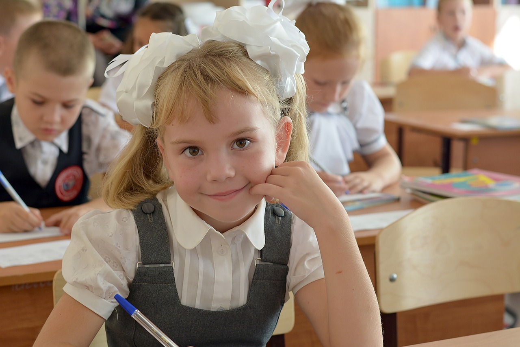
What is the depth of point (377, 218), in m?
2.005
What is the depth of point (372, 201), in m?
2.136
